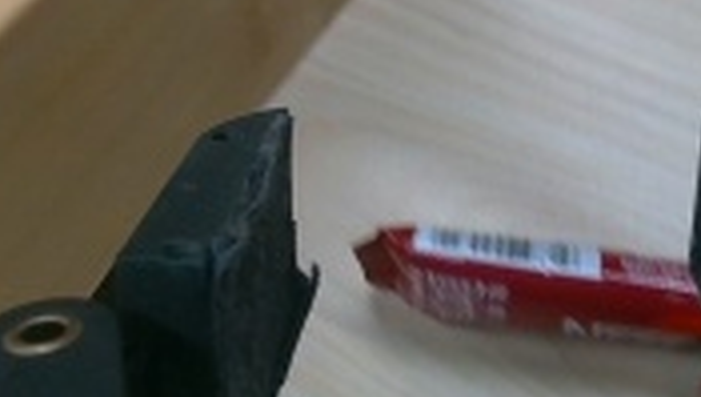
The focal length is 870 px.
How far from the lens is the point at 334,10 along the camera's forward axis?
21.4 cm

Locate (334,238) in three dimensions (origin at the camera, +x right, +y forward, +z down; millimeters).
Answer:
(-3, 191, 8)

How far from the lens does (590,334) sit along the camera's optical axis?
0.521 ft

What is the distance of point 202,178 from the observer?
3.39 inches

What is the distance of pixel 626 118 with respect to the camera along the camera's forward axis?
0.632 ft

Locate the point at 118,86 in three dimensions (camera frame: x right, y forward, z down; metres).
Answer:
(-0.042, 0.161, -0.021)

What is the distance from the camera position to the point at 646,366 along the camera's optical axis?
16.8 cm

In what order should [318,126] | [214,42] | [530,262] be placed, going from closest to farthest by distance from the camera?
[530,262], [214,42], [318,126]

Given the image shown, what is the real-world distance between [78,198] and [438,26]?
9.5cm

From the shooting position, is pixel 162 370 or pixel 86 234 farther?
pixel 86 234

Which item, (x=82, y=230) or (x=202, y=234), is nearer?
(x=202, y=234)

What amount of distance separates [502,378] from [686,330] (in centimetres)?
3.7

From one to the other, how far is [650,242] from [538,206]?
24mm

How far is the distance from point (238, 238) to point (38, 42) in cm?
8.0

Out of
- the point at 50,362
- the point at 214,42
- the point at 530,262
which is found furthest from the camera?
the point at 214,42

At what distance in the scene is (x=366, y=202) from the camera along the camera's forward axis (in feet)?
0.634

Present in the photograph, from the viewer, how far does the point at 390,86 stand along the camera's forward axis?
8.11 inches

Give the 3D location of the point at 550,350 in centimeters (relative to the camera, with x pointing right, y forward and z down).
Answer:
(4.0, 17.2, 3.0)

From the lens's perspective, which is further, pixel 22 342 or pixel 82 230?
pixel 82 230

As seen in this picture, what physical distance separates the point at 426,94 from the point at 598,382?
76 mm

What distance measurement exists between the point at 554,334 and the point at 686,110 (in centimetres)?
6.1

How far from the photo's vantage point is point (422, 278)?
16.0 centimetres

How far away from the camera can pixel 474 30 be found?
0.687ft
